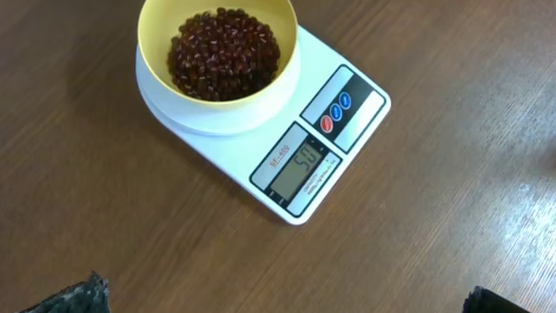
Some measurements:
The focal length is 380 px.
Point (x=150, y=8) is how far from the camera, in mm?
300 mm
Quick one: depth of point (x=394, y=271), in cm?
33.5 cm
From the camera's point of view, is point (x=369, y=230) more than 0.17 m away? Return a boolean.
true
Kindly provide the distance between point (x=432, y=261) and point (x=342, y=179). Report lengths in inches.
4.4 in
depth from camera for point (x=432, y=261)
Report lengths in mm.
338 mm
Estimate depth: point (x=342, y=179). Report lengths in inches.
14.0 in
